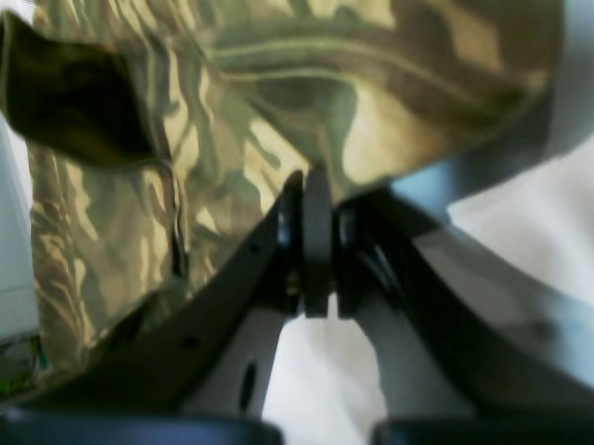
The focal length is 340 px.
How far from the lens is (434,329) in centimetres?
5.8

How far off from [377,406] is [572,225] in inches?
3.43

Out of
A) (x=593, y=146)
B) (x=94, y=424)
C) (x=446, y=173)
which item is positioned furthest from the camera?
(x=446, y=173)

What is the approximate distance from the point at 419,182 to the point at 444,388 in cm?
5.9

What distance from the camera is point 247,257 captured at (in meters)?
0.082

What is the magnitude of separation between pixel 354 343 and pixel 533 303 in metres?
0.063

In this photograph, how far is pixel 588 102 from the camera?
0.064 meters

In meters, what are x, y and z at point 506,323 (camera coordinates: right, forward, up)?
(0.053, 0.082, -0.026)

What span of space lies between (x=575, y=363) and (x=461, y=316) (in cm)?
3.7

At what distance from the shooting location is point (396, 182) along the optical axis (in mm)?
98

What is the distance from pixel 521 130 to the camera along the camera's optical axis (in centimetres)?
7.1

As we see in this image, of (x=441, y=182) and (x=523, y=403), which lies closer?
(x=523, y=403)

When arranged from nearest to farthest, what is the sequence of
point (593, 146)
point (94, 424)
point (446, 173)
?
point (94, 424) < point (593, 146) < point (446, 173)

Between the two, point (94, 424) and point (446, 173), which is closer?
point (94, 424)

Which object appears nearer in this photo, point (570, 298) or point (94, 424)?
point (94, 424)

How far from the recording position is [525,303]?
78 mm

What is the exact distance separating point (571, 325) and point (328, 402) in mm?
96

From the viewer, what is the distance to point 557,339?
0.242 ft

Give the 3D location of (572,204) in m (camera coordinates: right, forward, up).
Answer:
(0.060, 0.068, 0.004)

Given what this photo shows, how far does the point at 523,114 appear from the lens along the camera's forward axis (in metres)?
0.069

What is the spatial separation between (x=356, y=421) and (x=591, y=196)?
0.357 ft

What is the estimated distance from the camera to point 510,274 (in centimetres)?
8.0

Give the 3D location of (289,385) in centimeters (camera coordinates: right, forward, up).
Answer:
(-0.3, 15.5, -7.4)
